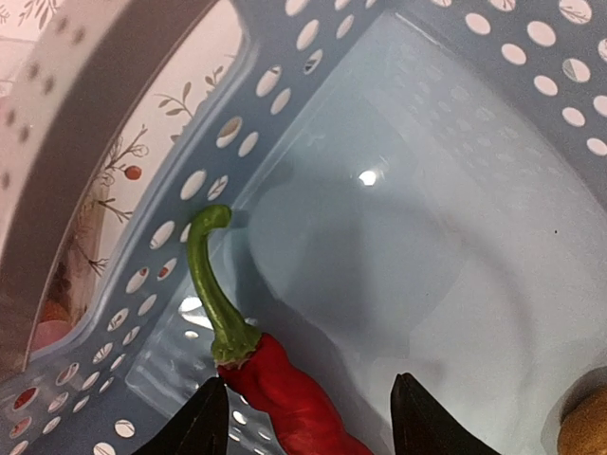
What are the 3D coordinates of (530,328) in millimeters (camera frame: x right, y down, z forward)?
(93, 42, 106)

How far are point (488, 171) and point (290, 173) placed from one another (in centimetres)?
7.1

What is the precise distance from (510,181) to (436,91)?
0.139 feet

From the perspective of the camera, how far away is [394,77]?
0.331 ft

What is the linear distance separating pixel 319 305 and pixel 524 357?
92 millimetres

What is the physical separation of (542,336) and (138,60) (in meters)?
0.20

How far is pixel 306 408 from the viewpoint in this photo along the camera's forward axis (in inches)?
3.65

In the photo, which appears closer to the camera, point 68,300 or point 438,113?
point 438,113

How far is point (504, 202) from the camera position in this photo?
4.03 inches

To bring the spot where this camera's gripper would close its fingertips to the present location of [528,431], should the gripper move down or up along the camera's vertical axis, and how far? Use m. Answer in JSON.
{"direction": "down", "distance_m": 0.050}

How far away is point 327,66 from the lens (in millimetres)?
97

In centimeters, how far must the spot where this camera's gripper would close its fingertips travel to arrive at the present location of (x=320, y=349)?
2.0

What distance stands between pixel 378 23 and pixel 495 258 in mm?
95

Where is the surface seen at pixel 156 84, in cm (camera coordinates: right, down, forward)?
(-5.8, -5.5, 11.0)

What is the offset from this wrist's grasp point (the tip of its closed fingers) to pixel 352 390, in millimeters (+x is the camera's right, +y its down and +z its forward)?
(17, 11, 20)

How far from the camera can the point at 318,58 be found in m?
0.09

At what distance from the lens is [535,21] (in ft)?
0.21

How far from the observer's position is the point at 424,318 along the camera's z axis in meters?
0.11

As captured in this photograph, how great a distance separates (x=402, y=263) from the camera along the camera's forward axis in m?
0.11

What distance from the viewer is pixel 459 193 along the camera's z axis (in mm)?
103

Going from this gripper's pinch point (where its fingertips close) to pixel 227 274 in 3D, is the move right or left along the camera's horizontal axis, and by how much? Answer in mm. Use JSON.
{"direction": "left", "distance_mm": 29}

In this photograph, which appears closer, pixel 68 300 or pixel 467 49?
pixel 467 49

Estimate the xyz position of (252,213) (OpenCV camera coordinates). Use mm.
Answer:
(-17, -4, 109)

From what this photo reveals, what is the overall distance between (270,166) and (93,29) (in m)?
0.11
